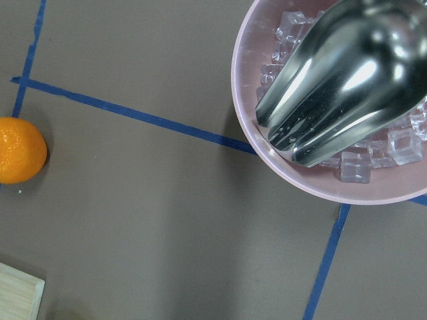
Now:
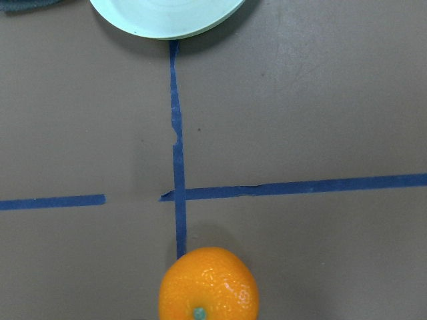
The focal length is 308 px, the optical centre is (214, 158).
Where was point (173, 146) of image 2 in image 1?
[30, 45]
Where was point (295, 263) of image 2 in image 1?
[79, 151]
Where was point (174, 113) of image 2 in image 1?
[38, 21]
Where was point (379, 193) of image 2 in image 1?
[144, 125]
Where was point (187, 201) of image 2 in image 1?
[27, 87]
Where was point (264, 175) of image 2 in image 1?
[80, 87]
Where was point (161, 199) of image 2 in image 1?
[11, 80]
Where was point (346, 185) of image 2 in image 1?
[127, 112]
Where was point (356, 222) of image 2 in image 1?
[124, 138]
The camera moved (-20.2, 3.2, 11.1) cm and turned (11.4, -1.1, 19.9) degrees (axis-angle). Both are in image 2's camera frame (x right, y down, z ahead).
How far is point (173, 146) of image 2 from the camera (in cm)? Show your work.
Same point in image 1: (30, 45)
Lens distortion: small
Corrected for the turn = (30, 45) rotated by (-11.4, 1.1, -19.9) degrees = (27, 174)
Shift in x = 27 - 173 = -146 px
Pixels from centre = 27 - 214 = -187 px
Depth = (focal length · move right - pixels from centre · move ahead) / shift = (308 · (-20.2) - (-187) · 11.1) / (-146) = (-6221.6 - (-2075.7)) / (-146) = -4145.9 / (-146) = 28.4 cm
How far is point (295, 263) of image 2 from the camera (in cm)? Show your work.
Same point in image 1: (79, 151)
Lens distortion: small
Corrected for the turn = (79, 151) rotated by (-11.4, 1.1, -19.9) degrees = (98, 258)
Shift in x = 98 - 295 = -197 px
Pixels from centre = 98 - 214 = -116 px
Depth = (focal length · move right - pixels from centre · move ahead) / shift = (308 · (-20.2) - (-116) · 11.1) / (-197) = (-6221.6 - (-1287.6)) / (-197) = -4934 / (-197) = 25.0 cm
